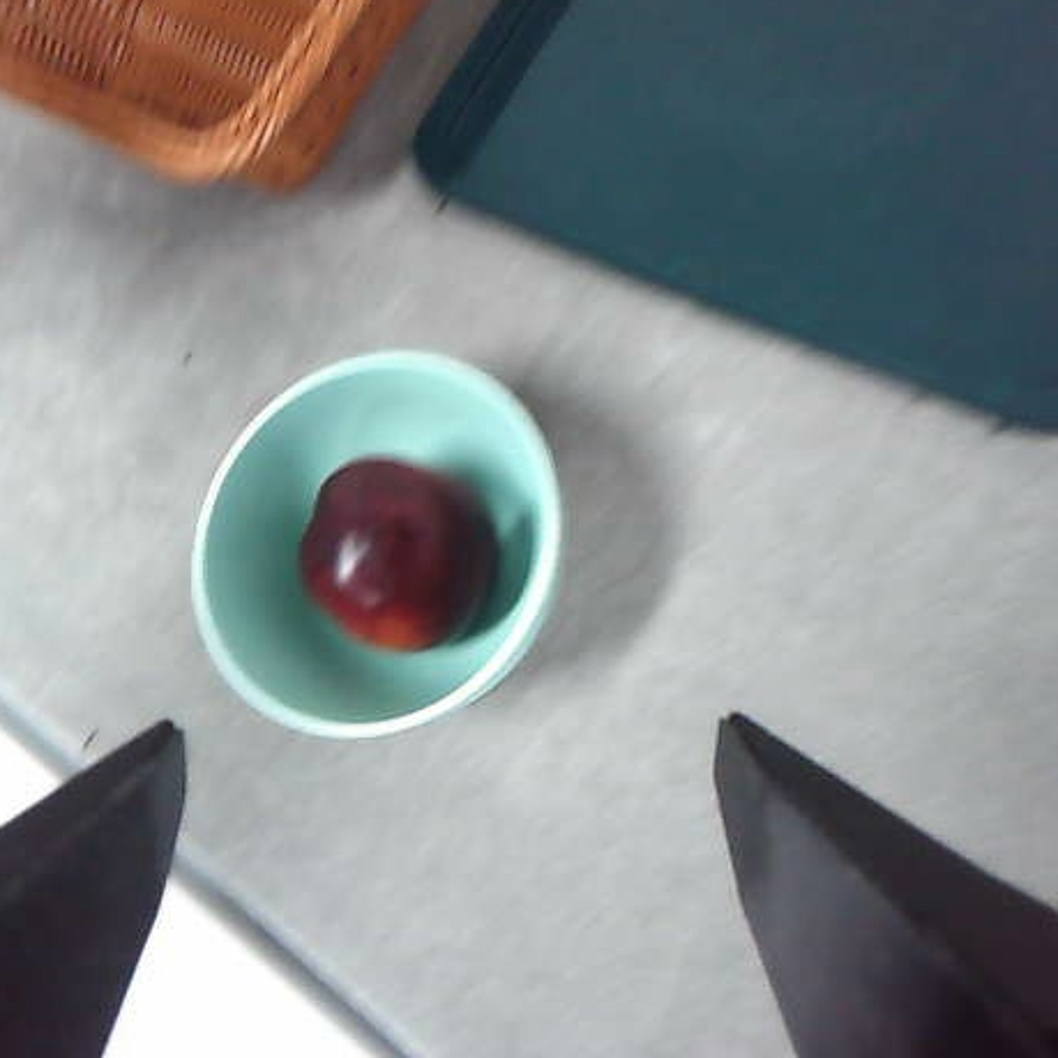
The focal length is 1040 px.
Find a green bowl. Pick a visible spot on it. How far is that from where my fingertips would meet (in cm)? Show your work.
Where the fingertips would meet: pixel (457, 751), depth ≈ 12.3 cm
Green bowl: pixel (418, 406), depth ≈ 35.5 cm
Forward = object depth - fingertip depth = 35.5 - 12.3 = 23.2 cm
Right of the fingertips ≈ -1.2 cm
Down from the fingertips ≈ -6.2 cm
Distance = sqrt(forward^2 + right^2 + down^2) = sqrt(23.2^2 + (-1.2)^2 + (-6.2)^2) = 24.0 cm
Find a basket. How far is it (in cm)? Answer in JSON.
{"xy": [217, 65], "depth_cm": 46.6}
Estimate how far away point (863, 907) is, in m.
0.087
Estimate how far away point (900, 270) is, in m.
0.332
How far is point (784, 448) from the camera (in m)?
0.332
